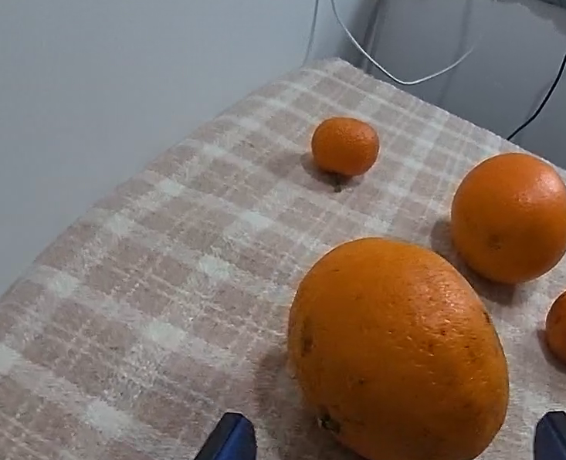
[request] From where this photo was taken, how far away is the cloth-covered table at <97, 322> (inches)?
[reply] 6.6
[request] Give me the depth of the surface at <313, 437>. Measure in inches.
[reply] 5.7
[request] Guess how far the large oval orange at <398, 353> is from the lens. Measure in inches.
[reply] 4.2
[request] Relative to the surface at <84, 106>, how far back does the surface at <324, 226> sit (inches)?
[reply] 2.1
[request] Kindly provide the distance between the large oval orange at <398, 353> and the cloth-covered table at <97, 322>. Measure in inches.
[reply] 4.5
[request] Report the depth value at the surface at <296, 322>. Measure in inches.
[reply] 5.0
